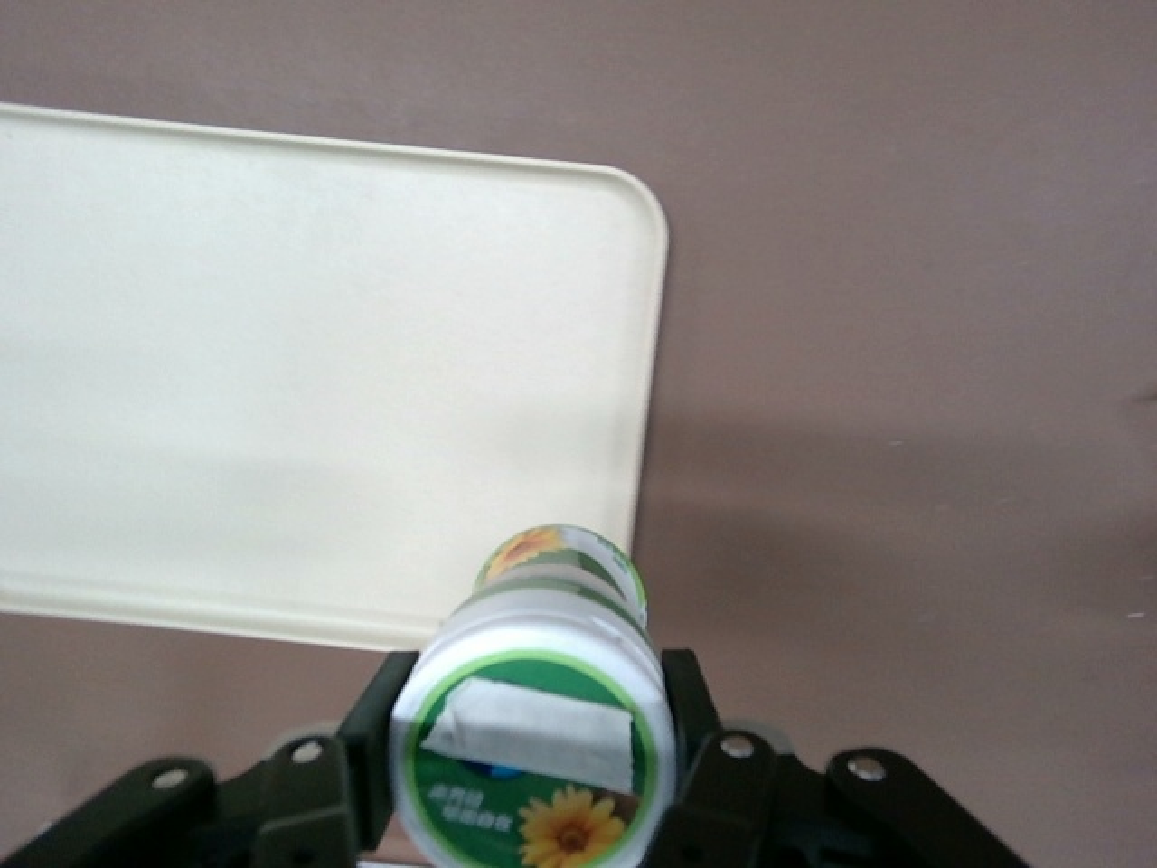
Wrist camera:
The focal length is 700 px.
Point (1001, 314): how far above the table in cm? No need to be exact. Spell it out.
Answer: zero centimetres
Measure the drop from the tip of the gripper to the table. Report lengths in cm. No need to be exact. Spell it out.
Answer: twenty-two centimetres
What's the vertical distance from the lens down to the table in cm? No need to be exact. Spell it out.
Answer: thirty-six centimetres
